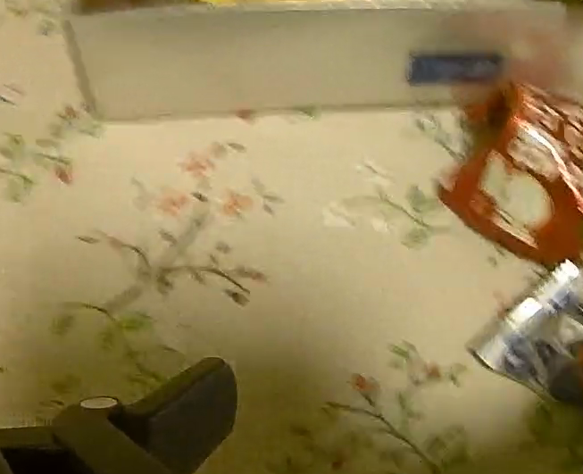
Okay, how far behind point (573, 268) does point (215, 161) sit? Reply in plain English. With point (573, 268) set to zero depth, point (215, 161) sits at 3.9 cm.
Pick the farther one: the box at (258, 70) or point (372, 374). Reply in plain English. When the box at (258, 70) and point (372, 374) are compared by camera distance, the farther is the box at (258, 70).
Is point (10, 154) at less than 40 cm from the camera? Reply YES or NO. YES.
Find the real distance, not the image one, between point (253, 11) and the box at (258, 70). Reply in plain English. Point (253, 11) and the box at (258, 70) sit about 2.4 cm from each other.
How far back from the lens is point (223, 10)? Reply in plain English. The z-distance from the camera to point (223, 10) is 19.0 cm.
